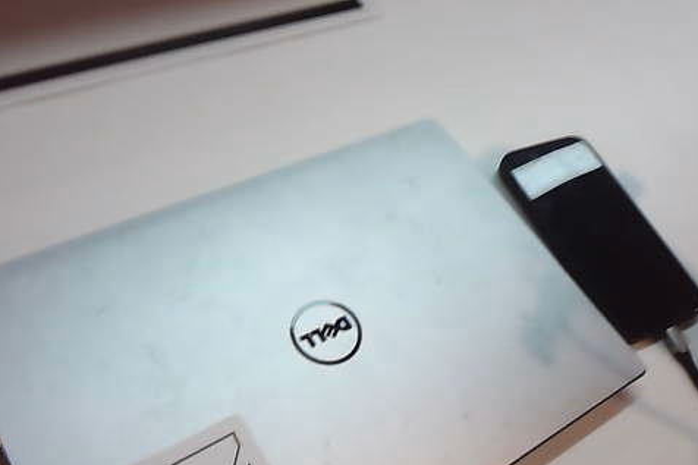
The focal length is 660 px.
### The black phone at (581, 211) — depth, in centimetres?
Around 46.7 centimetres.

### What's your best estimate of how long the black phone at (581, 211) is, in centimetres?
Roughly 16.2 centimetres.

